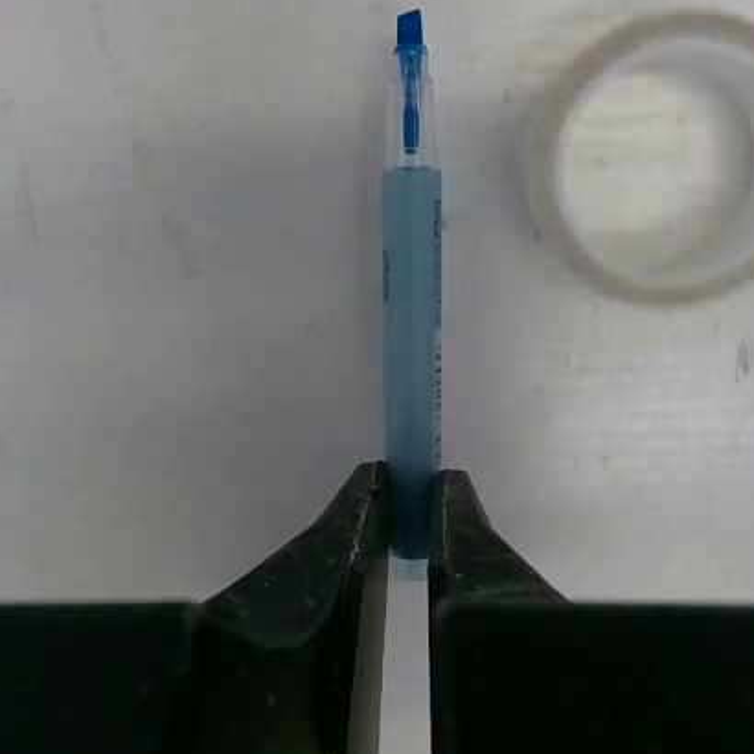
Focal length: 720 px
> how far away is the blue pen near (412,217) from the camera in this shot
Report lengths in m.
0.129 m.
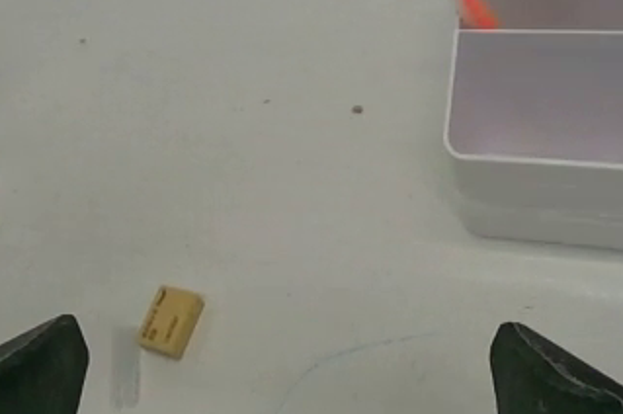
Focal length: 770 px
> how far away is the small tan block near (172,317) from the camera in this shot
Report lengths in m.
0.380 m.
